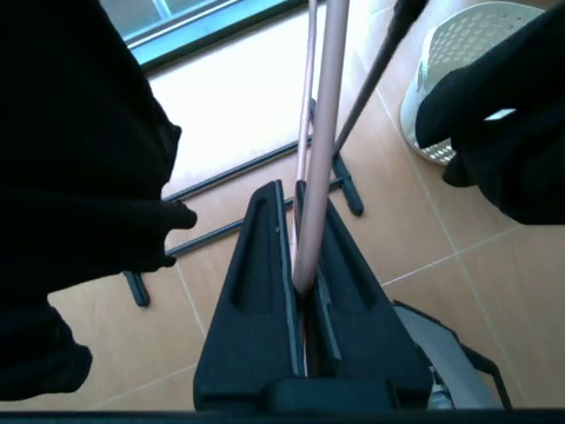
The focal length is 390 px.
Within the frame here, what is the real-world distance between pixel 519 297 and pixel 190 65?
4.211 ft

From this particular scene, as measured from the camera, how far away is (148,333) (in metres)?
1.22

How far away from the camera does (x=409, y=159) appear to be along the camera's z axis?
1.23 m

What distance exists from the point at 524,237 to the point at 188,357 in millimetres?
1124

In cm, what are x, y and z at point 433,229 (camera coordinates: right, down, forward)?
(46.8, 5.4, 122.4)

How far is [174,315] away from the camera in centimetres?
122.5

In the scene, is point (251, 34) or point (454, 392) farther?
point (251, 34)

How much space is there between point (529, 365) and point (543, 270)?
29.3 cm

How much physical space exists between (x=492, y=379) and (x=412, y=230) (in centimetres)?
45.2

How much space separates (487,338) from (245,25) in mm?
1253

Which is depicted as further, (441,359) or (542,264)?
(542,264)

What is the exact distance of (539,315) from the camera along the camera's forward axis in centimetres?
121.1

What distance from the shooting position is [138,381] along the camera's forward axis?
1208 mm

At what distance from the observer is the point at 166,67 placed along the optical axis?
126.7 cm

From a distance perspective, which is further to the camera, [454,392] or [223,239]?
[223,239]

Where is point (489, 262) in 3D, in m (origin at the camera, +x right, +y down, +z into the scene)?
(0.636, 0.156, 1.221)

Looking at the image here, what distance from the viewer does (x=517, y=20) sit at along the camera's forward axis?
1.06 metres

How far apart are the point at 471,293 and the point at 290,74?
0.90 m

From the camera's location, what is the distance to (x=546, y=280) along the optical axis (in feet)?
4.01

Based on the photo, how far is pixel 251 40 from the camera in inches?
50.11

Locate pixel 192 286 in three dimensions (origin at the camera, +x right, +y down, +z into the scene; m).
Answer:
(-0.295, 0.243, 1.228)
